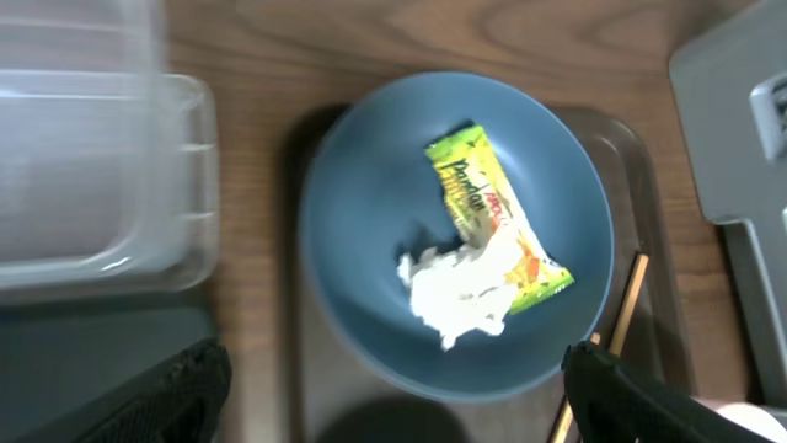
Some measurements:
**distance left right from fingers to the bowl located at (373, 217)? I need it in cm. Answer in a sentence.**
I need to move sideways to line up with the bowl, and the move is 1.6 centimetres to the left.

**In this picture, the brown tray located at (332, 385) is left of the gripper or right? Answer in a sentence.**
In this image, the brown tray sits on the gripper's left.

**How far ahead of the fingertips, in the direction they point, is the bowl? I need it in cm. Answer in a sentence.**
Along the gripper's pointing direction, the bowl lies ahead of the fingertips by 18.0 centimetres.

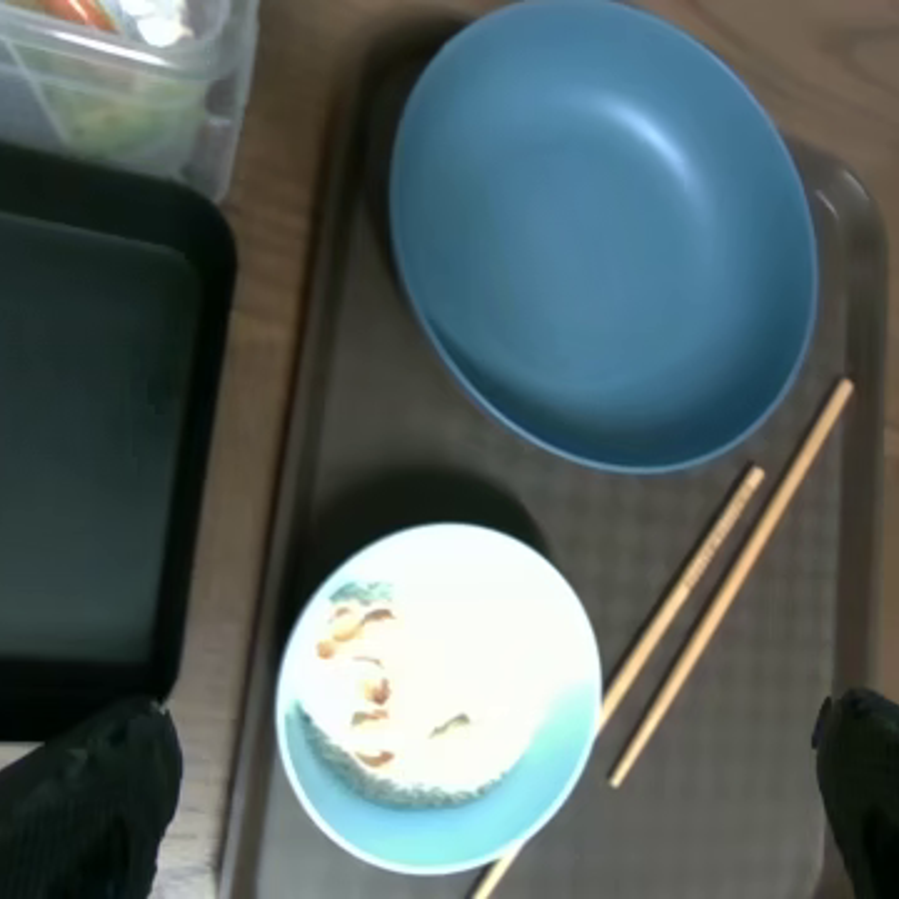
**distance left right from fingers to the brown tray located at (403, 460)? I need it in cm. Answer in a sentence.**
I need to move sideways to line up with the brown tray, and the move is 3.6 centimetres to the left.

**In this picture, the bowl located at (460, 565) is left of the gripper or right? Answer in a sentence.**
In this image, the bowl located at (460, 565) sits on the gripper's left.

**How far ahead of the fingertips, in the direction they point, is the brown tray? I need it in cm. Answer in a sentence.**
Along the gripper's pointing direction, the brown tray lies ahead of the fingertips by 23.0 centimetres.

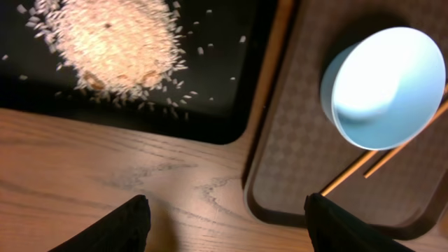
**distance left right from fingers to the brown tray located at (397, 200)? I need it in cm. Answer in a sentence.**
I need to move sideways to line up with the brown tray located at (397, 200), and the move is 24.6 centimetres to the right.

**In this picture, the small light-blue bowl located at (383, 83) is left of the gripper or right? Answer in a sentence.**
In this image, the small light-blue bowl sits on the gripper's right.

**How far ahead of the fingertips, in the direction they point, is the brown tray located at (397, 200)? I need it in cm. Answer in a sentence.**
Along the gripper's pointing direction, the brown tray located at (397, 200) lies ahead of the fingertips by 17.3 centimetres.

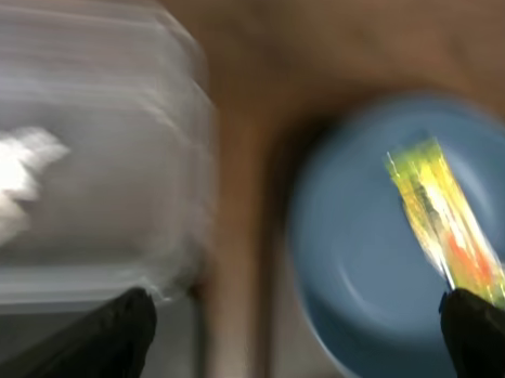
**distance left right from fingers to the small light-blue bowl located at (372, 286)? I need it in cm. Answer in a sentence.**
I need to move sideways to line up with the small light-blue bowl, and the move is 5.8 centimetres to the right.

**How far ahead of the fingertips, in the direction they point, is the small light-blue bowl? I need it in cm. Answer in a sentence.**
Along the gripper's pointing direction, the small light-blue bowl lies ahead of the fingertips by 13.6 centimetres.

